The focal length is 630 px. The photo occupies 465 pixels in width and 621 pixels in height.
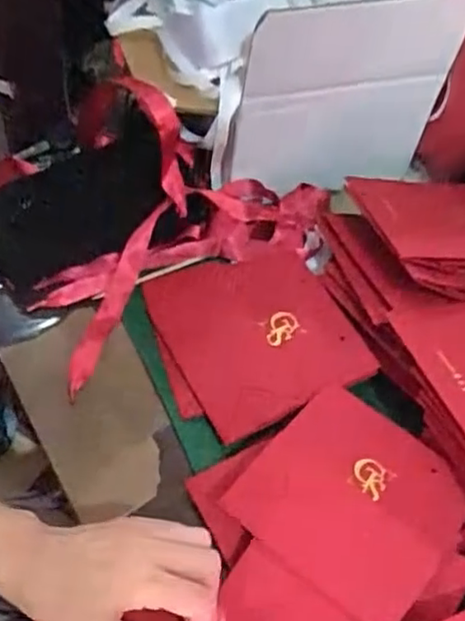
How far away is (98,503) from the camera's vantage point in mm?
446

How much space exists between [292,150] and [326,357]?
0.223m

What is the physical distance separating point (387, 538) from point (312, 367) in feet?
0.475

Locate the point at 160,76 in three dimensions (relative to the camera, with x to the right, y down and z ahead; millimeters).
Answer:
(-58, -175, 556)

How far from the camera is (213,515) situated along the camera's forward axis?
16.40 inches

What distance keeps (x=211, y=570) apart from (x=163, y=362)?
201 millimetres

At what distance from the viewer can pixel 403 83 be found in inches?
23.18

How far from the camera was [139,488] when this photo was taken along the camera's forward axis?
456 millimetres

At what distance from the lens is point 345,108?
598 millimetres

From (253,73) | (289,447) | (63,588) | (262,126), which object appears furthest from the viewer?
(262,126)

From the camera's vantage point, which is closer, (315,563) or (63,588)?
(63,588)

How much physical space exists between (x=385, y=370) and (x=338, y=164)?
26.4 cm

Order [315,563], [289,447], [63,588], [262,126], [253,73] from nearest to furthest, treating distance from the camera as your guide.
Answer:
[63,588] → [315,563] → [289,447] → [253,73] → [262,126]

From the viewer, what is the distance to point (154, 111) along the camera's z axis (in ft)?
1.724

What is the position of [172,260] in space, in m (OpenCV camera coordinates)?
(-0.052, -0.037, 0.576)

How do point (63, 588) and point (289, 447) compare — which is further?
point (289, 447)

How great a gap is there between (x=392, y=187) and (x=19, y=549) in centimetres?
44.9

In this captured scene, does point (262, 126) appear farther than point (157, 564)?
Yes

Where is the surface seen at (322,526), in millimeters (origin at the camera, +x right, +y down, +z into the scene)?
(62, 147, 408)

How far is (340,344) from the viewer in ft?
1.678

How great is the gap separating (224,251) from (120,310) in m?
0.106

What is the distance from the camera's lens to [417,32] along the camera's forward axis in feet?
1.765

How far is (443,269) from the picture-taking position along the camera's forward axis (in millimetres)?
509
